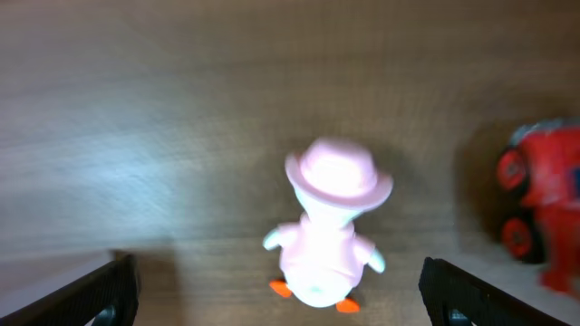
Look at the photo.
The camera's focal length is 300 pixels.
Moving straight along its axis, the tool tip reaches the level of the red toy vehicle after 78 mm.
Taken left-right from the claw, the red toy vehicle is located 141 mm right.
